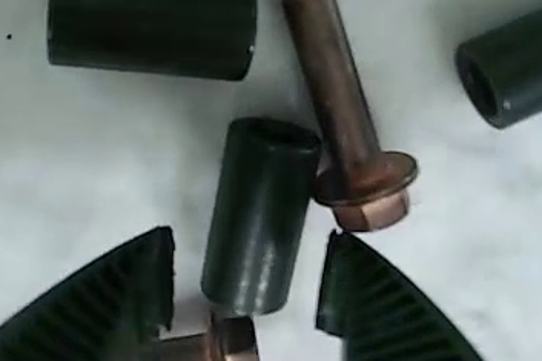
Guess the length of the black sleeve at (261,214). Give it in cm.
close to 3.9 cm
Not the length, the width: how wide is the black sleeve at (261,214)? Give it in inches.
That'd be about 0.7 in.
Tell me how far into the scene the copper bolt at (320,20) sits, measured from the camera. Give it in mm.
Close to 124 mm.
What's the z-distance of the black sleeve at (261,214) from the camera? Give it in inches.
It's roughly 5.0 in from the lens.
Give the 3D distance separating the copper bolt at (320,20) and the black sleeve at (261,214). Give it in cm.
Roughly 3.7 cm.
